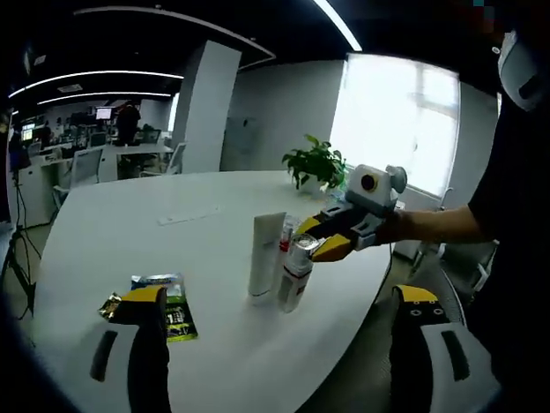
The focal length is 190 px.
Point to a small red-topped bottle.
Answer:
(286,232)

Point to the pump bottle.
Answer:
[296,274]

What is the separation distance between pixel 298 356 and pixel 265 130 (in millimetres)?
3503

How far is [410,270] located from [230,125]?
4318mm

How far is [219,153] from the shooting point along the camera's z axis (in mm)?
3109

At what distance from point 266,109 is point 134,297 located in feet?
12.051

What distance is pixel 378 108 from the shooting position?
1.990m

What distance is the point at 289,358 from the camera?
21.9 cm

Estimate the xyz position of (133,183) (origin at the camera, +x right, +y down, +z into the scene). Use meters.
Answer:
(-0.756, -0.121, 0.780)

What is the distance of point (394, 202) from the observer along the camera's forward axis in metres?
0.239

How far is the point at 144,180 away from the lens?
0.839 m

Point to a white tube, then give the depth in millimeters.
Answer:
[265, 256], 281 millimeters

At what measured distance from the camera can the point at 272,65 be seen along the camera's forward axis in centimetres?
295.8

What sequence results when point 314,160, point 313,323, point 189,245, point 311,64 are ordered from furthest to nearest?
point 311,64
point 314,160
point 189,245
point 313,323

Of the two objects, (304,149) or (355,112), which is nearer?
(355,112)

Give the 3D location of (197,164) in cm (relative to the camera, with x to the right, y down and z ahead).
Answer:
(-129.7, -69.7, 289.0)

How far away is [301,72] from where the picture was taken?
2.604 m

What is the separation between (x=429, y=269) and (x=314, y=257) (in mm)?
267

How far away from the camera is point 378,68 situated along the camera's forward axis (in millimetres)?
1807
